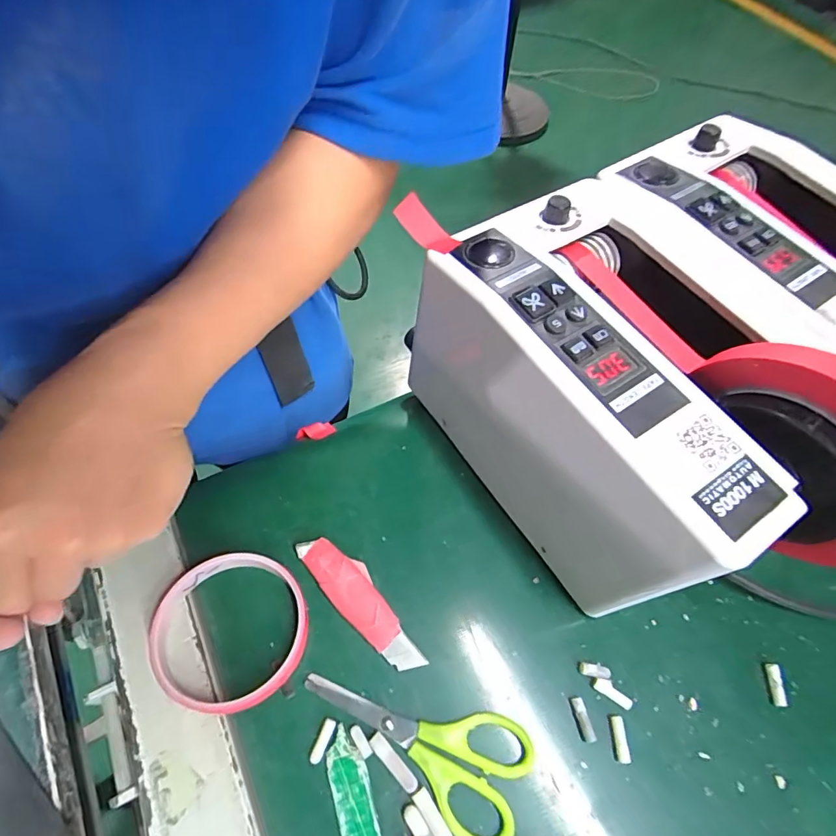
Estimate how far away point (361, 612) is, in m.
0.292
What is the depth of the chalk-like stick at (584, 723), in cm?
27.8
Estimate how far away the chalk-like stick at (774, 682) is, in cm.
29.2
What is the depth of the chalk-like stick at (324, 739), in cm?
26.6
